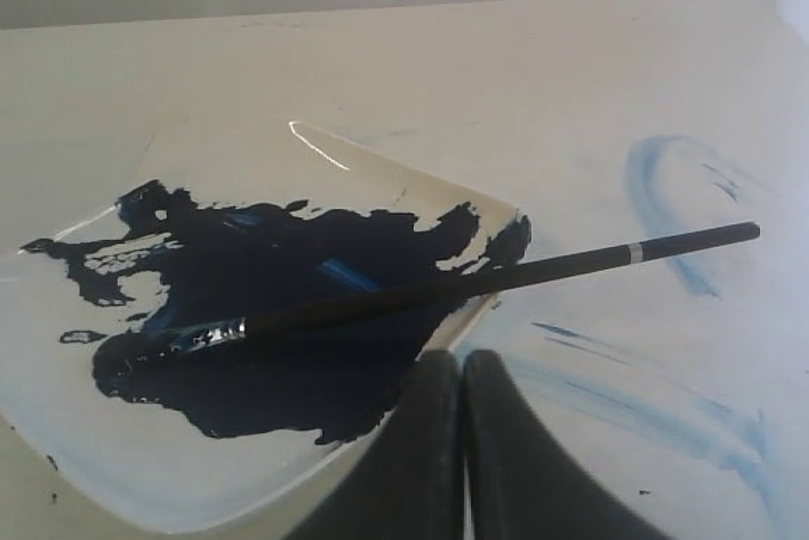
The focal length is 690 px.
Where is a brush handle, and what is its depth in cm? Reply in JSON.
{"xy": [453, 288], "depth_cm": 34.8}
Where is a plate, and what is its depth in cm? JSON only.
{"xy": [278, 215], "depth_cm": 42.7}
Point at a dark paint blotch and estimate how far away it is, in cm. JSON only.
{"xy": [229, 262], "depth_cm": 39.3}
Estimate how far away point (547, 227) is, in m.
0.40
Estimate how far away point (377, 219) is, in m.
0.41
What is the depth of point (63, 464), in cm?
27.7
